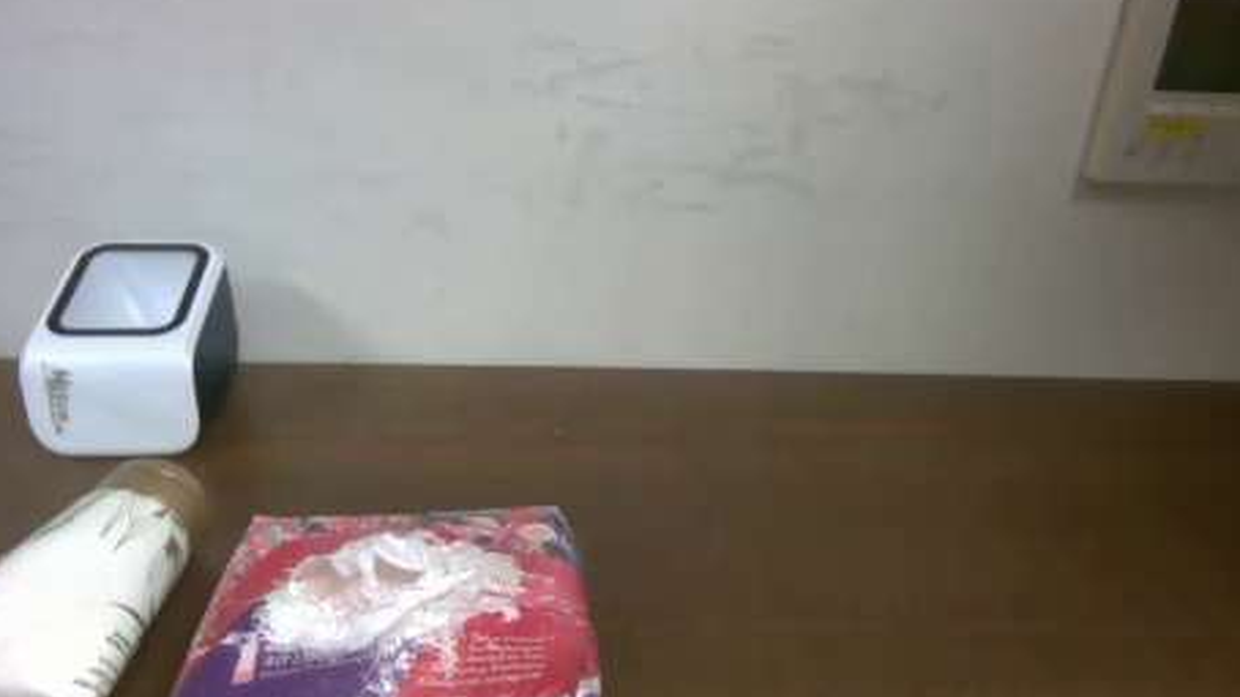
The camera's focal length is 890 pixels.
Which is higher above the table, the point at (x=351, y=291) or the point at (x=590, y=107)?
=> the point at (x=590, y=107)
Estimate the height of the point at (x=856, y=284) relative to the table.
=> 7 cm
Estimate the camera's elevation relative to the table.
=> 25 cm
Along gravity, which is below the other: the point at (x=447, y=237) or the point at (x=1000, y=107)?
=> the point at (x=447, y=237)
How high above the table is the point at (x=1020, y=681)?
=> 0 cm
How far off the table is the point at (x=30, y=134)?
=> 15 cm
